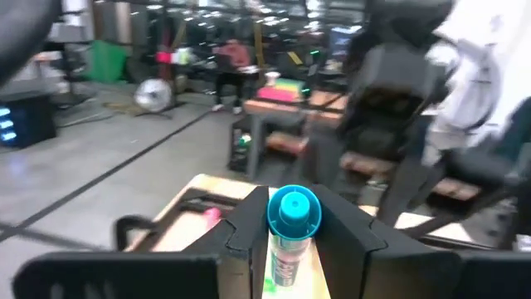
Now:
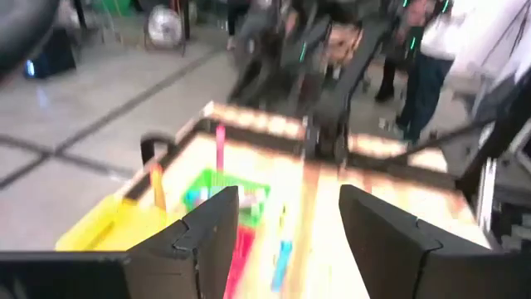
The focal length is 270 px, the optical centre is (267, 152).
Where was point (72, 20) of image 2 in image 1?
[58, 87]
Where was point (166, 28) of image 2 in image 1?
[154, 94]
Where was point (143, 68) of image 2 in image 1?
[128, 133]
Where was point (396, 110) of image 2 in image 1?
hidden
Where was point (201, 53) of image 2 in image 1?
[188, 117]
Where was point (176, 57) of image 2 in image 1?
[163, 122]
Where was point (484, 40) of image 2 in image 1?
[455, 101]
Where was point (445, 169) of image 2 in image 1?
[470, 241]
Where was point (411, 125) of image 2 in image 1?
hidden
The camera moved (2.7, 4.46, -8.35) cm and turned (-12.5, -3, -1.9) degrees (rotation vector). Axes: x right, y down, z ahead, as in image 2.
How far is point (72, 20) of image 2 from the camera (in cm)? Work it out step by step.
In image 1: (58, 87)
Lens distortion: small
With the camera's turn undone = (58, 87) rotated by (12.5, 3, 1.9) degrees = (67, 17)
Shift in x = 67 - 72 = -5 px, too small to triangulate
Depth by eye ≈ 364.6 cm
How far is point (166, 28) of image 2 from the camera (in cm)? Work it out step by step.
In image 1: (154, 94)
Lens distortion: small
With the camera's turn undone = (154, 94) rotated by (12.5, 3, 1.9) degrees = (166, 26)
Shift in y = 26 - 28 = -2 px, too small to triangulate
Depth by eye ≈ 376.9 cm
